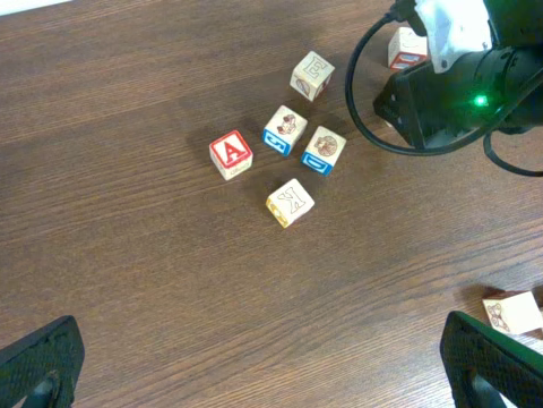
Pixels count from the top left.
How far should you strafe to line up with the pale block located at [290, 203]? Measure in inches. A rough figure will do. Spell it out.
Right: one inch
Operator question: is the bird cube located at [284, 128] on the right of the gripper?
Yes
